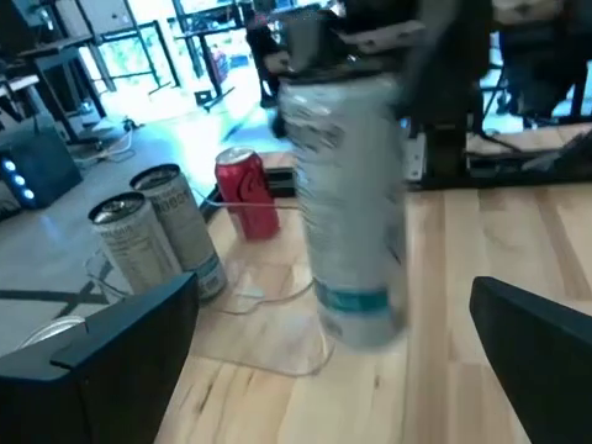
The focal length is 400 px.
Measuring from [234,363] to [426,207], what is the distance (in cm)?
32.7

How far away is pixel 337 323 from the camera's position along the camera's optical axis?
0.765 feet

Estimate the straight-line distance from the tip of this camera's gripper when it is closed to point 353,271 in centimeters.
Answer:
10.3

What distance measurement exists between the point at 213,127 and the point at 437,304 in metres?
3.73

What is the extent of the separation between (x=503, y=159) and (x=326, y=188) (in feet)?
1.57

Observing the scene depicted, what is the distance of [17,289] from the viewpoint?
2228mm

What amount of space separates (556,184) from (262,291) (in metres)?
0.41

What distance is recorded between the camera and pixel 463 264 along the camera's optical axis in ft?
1.44

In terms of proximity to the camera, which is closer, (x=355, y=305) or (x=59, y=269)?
(x=355, y=305)

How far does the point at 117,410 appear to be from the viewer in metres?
0.07

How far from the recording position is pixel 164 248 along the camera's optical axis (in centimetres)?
39.3

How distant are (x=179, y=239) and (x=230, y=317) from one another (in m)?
0.10

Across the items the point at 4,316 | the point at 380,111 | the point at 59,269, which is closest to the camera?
the point at 380,111

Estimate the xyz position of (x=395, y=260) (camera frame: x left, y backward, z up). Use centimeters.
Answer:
(-5.3, -21.1, -2.1)

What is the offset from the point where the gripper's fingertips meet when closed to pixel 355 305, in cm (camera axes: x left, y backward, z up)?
(-2.1, -11.0, -2.6)

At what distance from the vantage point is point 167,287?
9.4 centimetres

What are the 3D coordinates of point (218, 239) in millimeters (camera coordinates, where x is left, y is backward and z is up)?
(114, -595, -27)

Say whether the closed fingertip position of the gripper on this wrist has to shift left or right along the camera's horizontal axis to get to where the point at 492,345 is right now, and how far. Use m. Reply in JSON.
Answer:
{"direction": "right", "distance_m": 0.036}

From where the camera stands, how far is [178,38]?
13.515 ft

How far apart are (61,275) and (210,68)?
2.85 metres

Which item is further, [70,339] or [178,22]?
[178,22]

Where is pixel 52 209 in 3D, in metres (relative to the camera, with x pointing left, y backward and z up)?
(1.867, -3.064, 0.099)

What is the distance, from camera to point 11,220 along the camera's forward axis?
3047 millimetres

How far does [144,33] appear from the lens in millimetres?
4261

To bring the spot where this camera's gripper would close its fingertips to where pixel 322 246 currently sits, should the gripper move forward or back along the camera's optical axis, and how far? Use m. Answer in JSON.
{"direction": "forward", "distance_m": 0.104}

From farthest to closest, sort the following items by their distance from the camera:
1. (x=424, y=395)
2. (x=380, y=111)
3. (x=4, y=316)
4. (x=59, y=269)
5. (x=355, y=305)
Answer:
1. (x=59, y=269)
2. (x=4, y=316)
3. (x=424, y=395)
4. (x=355, y=305)
5. (x=380, y=111)
